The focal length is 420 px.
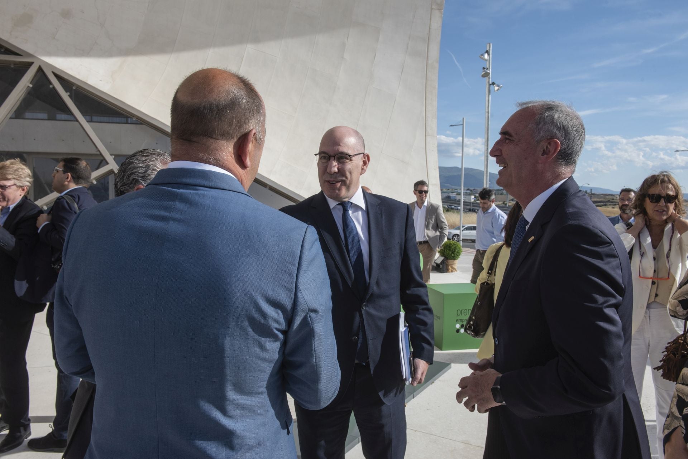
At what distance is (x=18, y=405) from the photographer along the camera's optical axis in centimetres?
278

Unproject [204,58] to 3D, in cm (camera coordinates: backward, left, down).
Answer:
(-958, 317, -387)

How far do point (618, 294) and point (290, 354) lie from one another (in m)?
0.95

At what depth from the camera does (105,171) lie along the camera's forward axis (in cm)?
809

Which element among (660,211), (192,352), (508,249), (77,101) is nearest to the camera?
(192,352)

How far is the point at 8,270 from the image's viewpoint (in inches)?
111

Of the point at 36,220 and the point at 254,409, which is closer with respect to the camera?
the point at 254,409

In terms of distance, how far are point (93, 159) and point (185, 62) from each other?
2987 millimetres

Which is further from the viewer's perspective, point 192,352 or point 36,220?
point 36,220

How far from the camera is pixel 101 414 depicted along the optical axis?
104 centimetres

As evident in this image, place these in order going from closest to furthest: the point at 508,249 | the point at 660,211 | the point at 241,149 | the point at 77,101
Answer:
1. the point at 241,149
2. the point at 508,249
3. the point at 660,211
4. the point at 77,101

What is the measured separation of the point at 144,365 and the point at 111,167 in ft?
27.5

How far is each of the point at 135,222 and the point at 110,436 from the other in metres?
0.52

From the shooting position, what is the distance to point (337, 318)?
192 cm

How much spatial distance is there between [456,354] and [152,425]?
4243 millimetres

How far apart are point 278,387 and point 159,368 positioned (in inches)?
12.2

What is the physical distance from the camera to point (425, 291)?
7.32 ft

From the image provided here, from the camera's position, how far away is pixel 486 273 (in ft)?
9.16

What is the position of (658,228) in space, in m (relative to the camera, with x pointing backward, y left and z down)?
(-3.19, -2.37, -0.01)

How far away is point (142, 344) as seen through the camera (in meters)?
0.95

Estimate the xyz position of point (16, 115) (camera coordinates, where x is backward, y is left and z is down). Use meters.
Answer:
(-7.62, 5.90, -2.05)

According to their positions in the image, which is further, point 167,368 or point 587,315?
point 587,315

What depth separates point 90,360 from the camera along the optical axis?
4.15 ft
